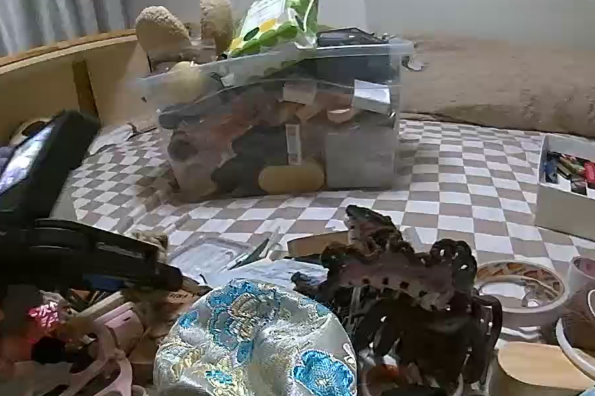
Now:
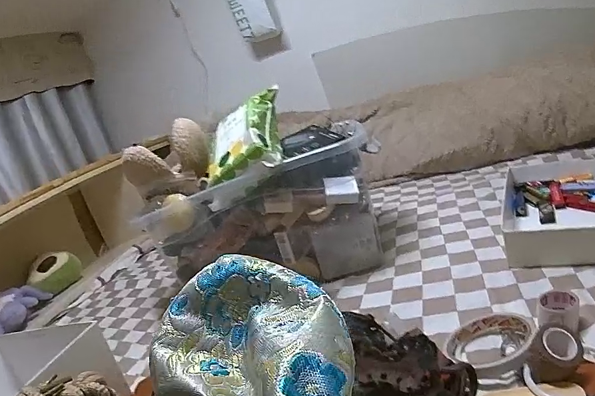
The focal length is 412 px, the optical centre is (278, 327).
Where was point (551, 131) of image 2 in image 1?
[593, 117]
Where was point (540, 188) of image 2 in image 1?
[574, 163]
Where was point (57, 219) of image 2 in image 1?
[55, 87]
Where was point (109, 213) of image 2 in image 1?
[110, 93]
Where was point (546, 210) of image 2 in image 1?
[579, 184]
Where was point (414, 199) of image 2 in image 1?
[438, 137]
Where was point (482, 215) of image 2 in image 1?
[510, 169]
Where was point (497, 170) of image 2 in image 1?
[528, 136]
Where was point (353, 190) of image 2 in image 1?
[384, 99]
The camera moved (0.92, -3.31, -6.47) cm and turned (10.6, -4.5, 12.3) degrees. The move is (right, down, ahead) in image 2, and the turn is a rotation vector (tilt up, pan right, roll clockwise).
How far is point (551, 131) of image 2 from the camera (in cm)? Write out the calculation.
Match in image 1: (593, 117)
Lens distortion: too large to triangulate
Depth by eye ~ 71.3 cm
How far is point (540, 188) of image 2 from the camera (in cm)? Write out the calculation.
Match in image 1: (574, 163)
Lens distortion: too large to triangulate
Depth by eye ~ 58.5 cm
